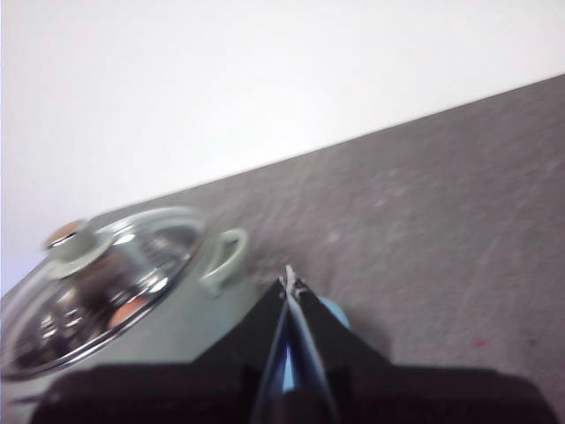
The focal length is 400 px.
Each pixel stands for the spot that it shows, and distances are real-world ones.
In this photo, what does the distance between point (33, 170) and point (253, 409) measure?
1162 mm

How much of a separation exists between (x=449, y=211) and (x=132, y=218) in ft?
1.242

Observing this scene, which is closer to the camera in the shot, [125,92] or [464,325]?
[464,325]

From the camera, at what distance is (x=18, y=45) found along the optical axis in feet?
2.719

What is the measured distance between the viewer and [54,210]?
3.597 feet

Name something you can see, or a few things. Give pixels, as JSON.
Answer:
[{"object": "plate", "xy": [335, 311]}]

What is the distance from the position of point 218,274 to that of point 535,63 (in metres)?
0.640

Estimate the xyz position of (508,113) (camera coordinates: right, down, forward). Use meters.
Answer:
(0.337, -0.150, 0.616)

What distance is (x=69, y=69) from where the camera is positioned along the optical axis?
2.775 ft

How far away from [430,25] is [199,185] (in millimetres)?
586

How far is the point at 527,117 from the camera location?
58.3 centimetres

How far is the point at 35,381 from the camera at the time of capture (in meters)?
0.300

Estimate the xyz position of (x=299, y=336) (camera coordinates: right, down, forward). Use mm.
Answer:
(3, 32, 99)

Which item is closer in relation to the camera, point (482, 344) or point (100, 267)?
point (482, 344)

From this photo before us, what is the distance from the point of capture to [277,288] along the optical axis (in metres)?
0.119

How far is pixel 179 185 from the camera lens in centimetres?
97.0

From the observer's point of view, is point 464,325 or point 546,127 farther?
point 546,127

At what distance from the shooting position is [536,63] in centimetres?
66.1
